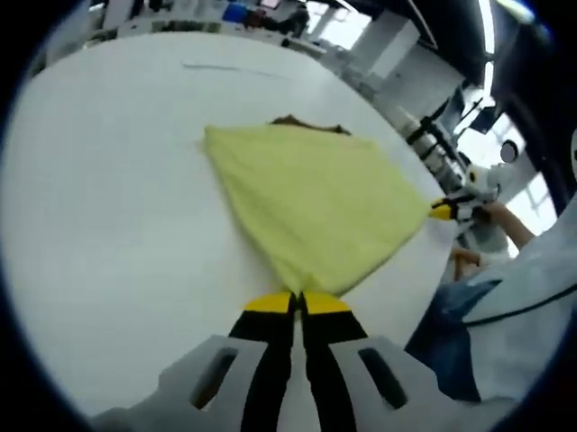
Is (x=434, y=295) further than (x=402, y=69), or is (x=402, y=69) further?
(x=402, y=69)

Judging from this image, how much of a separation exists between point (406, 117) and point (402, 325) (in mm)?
2287

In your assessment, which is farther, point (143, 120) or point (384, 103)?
point (384, 103)

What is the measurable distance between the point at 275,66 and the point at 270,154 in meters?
0.462

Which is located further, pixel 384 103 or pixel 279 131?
pixel 384 103

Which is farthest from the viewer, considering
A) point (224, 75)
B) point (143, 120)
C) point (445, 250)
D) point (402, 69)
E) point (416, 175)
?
point (402, 69)

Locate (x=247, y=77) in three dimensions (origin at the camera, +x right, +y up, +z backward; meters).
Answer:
(-0.101, 0.282, -0.323)

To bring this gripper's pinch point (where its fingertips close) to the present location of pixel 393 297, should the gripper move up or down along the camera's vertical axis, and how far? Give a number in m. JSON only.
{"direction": "down", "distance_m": 0.050}

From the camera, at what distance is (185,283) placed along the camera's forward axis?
0.354 ft

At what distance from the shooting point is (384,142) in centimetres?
46.2

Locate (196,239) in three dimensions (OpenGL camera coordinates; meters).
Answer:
(-0.073, -0.021, -0.128)

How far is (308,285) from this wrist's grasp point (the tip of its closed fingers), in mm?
16

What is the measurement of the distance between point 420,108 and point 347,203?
4.771 m

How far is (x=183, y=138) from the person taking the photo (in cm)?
17.0

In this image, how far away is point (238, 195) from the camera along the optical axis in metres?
0.159

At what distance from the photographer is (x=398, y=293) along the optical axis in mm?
191

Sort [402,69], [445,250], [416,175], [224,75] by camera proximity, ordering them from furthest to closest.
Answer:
[402,69]
[416,175]
[445,250]
[224,75]

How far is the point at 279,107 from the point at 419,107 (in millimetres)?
4700

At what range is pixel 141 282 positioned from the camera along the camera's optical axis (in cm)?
9.1

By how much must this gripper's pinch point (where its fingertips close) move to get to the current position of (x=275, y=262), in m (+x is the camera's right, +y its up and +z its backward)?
(-0.013, 0.012, -0.016)

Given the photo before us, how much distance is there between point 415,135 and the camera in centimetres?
76.5

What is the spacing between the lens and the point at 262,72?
0.378 m

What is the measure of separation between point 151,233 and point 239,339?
0.343ft

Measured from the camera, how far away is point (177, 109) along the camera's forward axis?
0.188m

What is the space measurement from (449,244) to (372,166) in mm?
295

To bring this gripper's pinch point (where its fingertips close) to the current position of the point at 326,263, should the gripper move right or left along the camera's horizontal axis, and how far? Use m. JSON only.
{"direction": "right", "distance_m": 0.029}

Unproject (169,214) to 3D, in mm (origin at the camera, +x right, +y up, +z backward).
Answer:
(-98, -3, -127)
